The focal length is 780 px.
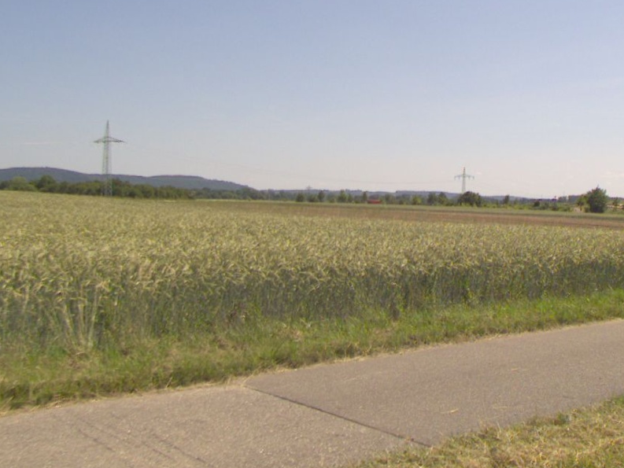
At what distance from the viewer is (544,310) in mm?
11488

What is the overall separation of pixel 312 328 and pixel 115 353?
2.82 m

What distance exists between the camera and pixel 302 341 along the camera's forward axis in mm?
8987

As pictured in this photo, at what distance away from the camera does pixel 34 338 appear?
8.23 metres

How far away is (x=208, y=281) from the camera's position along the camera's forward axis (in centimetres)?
958

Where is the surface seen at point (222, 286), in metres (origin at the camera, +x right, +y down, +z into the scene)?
(-1.18, 0.68, 10.63)

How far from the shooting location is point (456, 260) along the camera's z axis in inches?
518

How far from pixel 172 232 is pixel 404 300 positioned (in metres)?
8.23

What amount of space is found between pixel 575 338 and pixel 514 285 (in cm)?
321

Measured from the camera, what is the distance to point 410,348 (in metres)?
9.19

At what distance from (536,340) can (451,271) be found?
281cm

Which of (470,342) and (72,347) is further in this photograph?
(470,342)

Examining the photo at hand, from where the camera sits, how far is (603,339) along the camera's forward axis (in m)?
9.92

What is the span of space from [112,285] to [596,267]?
9573mm

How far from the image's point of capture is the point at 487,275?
1307 centimetres

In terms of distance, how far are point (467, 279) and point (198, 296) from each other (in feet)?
16.0

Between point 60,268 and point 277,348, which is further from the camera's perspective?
point 60,268

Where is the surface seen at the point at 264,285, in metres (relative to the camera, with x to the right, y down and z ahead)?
(-0.64, 0.68, 10.72)

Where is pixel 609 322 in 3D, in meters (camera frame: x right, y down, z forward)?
(4.48, 1.29, 11.44)

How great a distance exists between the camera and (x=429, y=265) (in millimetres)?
12196

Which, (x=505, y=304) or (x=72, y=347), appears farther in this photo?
(x=505, y=304)

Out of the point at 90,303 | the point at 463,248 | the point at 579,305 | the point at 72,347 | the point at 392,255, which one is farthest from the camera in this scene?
the point at 463,248

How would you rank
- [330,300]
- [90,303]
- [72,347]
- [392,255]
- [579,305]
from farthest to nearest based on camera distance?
[392,255]
[579,305]
[330,300]
[90,303]
[72,347]
